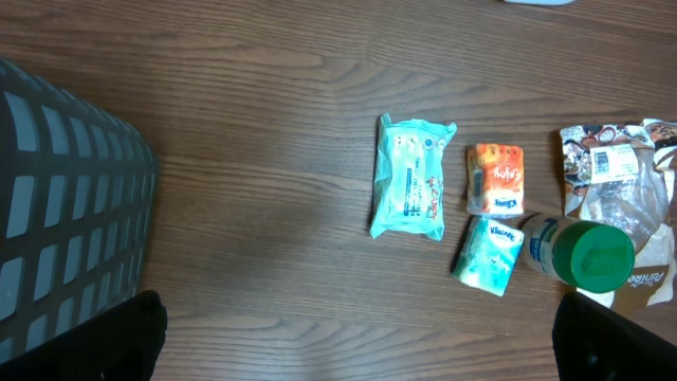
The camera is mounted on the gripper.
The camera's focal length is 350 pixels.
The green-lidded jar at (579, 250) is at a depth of 31.6 centimeters.
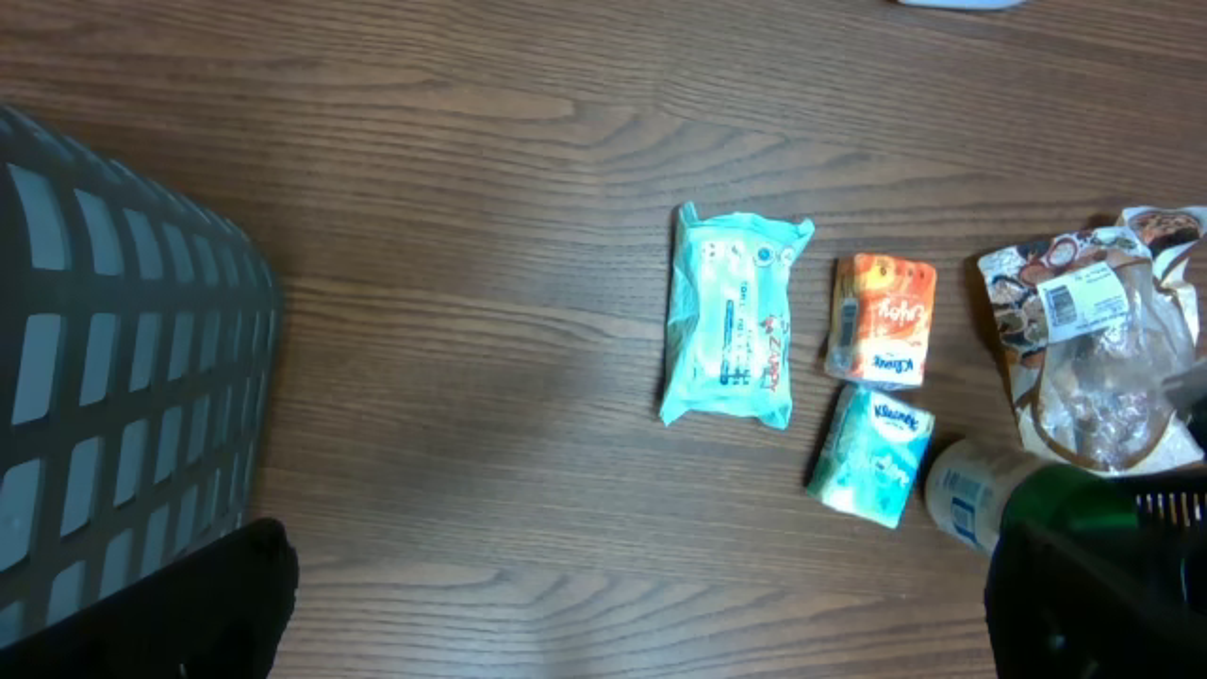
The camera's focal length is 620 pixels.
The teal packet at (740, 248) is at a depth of 35.3 centimeters.
